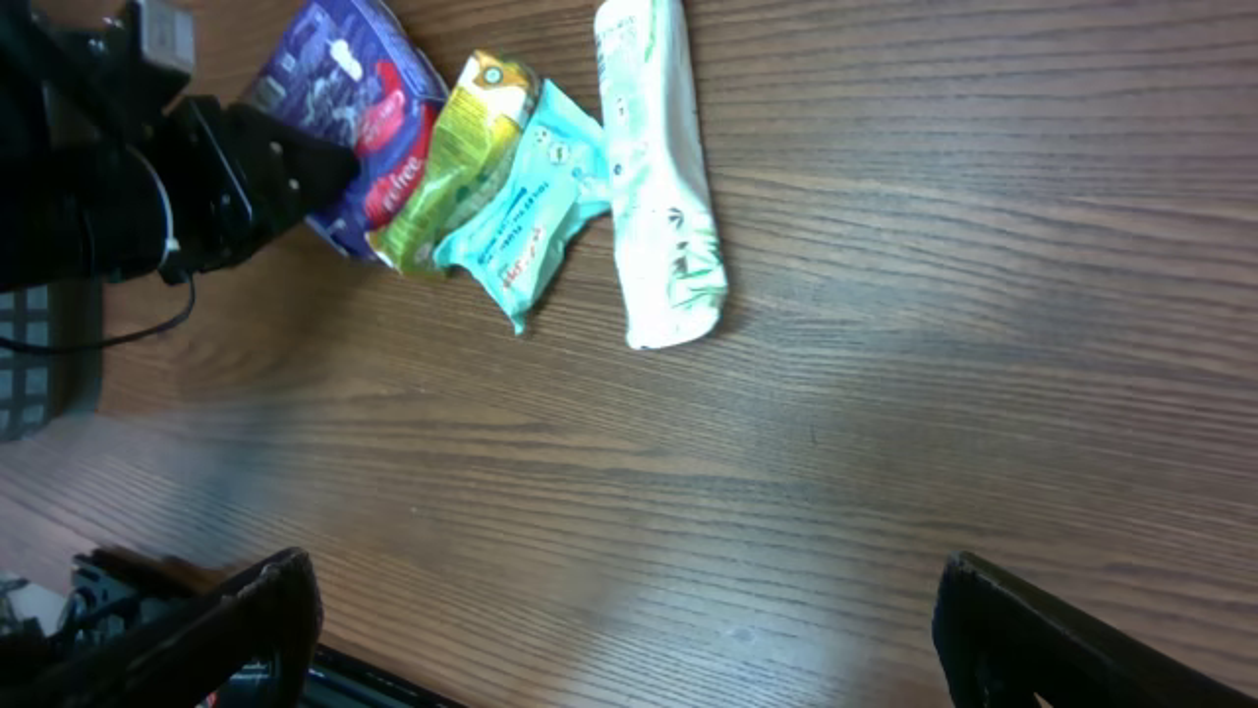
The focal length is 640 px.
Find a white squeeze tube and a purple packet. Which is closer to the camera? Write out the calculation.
White squeeze tube: at (671, 266), depth: about 32.0 cm
Purple packet: at (346, 81), depth: about 37.3 cm
Compare the depths: 32.0 < 37.3
Answer: white squeeze tube
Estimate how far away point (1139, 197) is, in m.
0.292
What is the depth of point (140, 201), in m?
0.294
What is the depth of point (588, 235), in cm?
38.8
